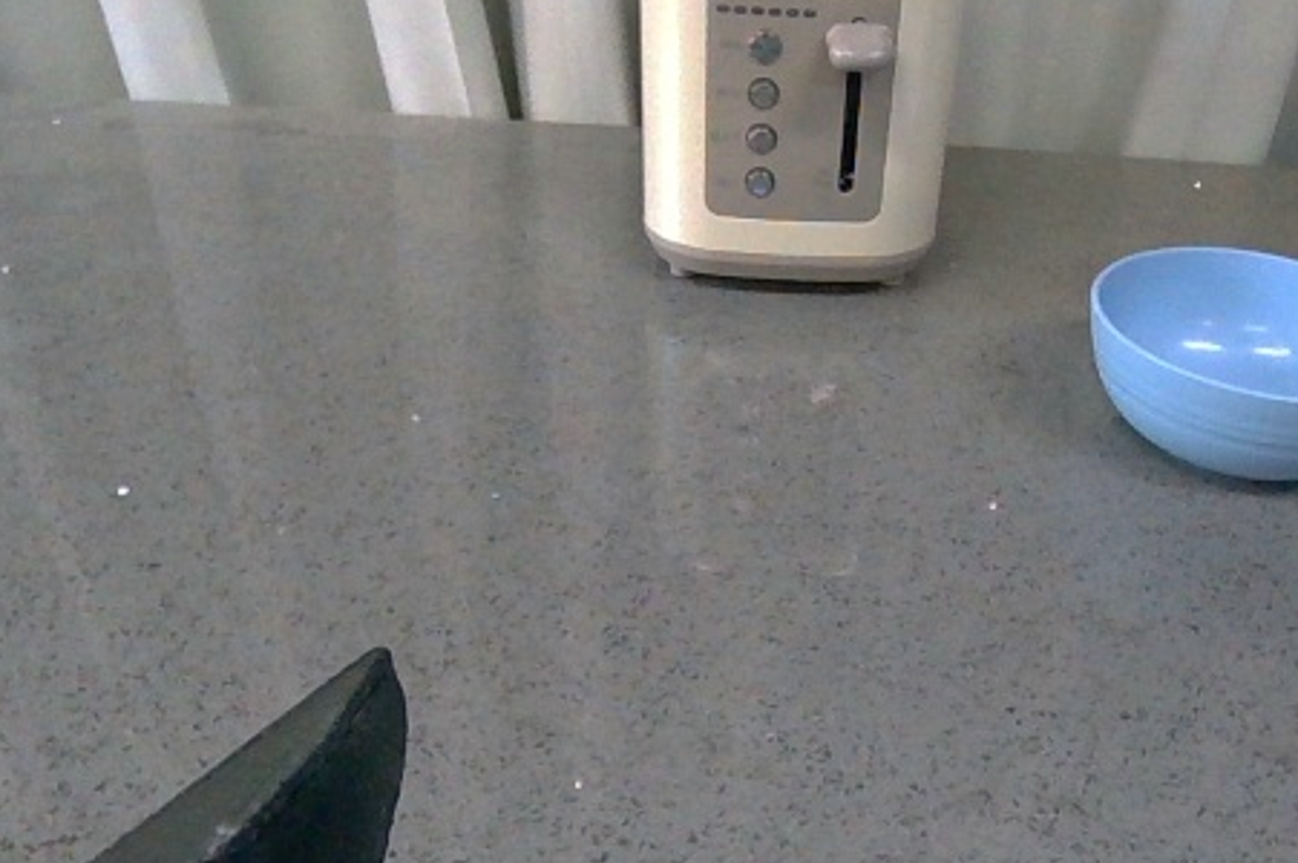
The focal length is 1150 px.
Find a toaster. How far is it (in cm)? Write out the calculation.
Pixel: (801, 64)
Endpoints: (643, 58), (953, 71)
Apparent span = √((953 - 643)² + (71 - 58)²) = 310 px
Real span ≈ 14.2 cm
Depth = focal length · real span / apparent span = 1150 · 14.2 / 310 = 52.7 cm
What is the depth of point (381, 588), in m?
0.38
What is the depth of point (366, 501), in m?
0.42
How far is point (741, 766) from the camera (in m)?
0.32
